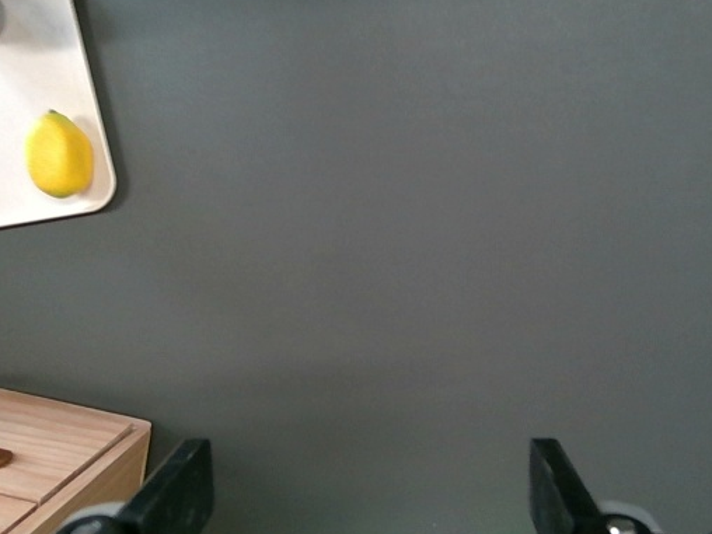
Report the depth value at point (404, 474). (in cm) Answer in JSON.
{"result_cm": 62.2}
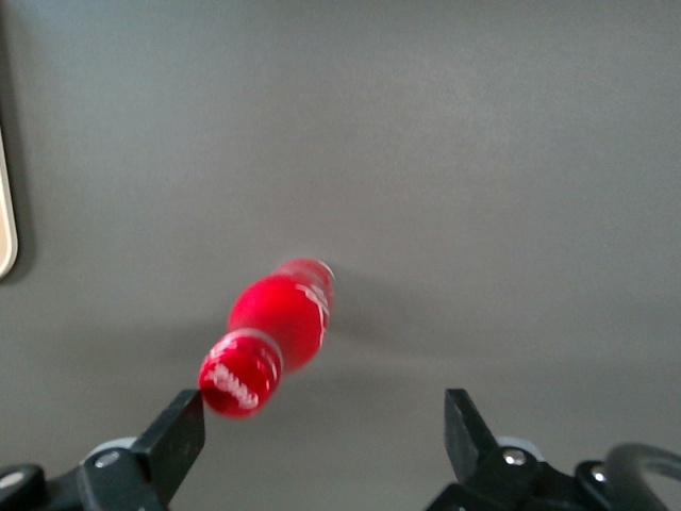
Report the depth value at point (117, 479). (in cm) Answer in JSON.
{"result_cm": 9.1}
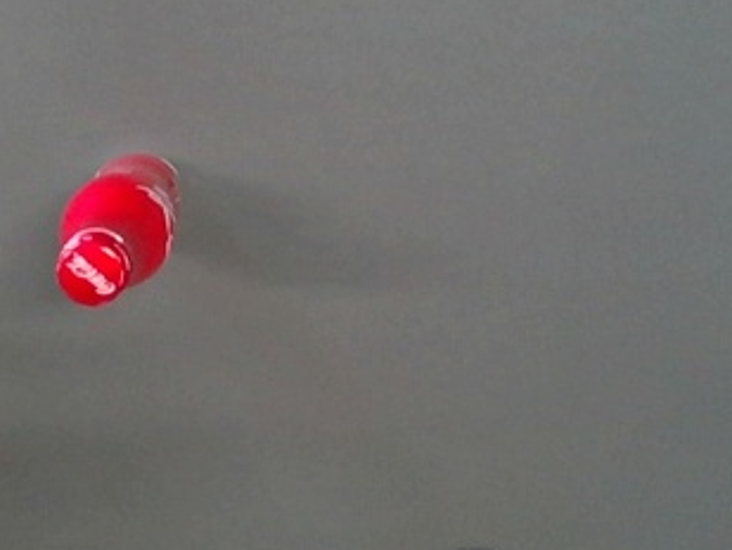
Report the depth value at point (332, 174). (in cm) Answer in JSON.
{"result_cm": 52.3}
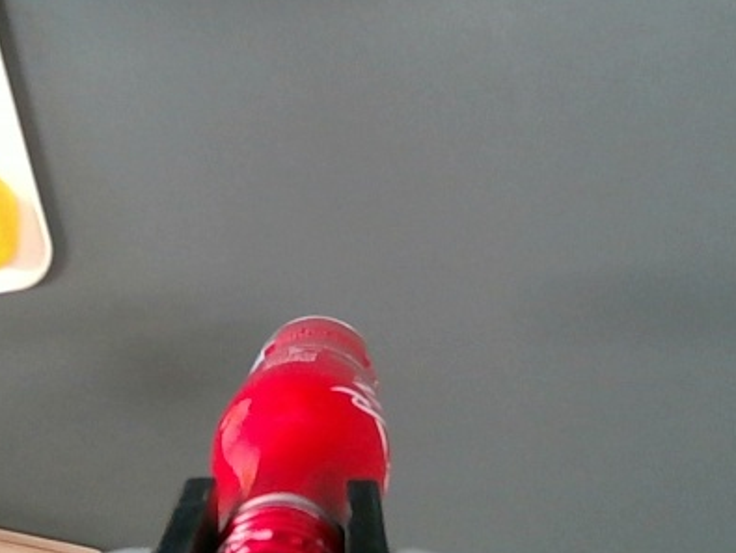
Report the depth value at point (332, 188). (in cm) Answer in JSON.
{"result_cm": 53.7}
